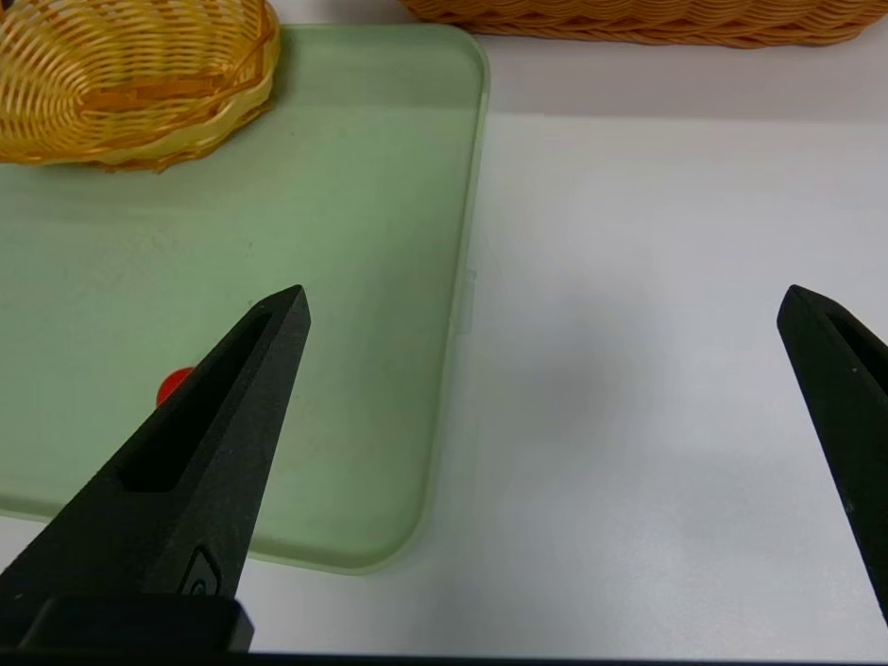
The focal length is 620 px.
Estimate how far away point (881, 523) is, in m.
0.08
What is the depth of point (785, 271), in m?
0.27
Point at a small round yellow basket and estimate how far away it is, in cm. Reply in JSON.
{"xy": [120, 75], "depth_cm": 33.1}
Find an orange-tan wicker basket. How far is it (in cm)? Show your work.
Location: (745, 18)
Endpoints: (420, 18), (879, 18)
Apparent size = 879 - 420 = 459 px
Real size: about 21.0 cm
Distance = focal length * real size / apparent size = 620 * 21.0 / 459 = 28.4 cm
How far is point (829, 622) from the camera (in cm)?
23.2
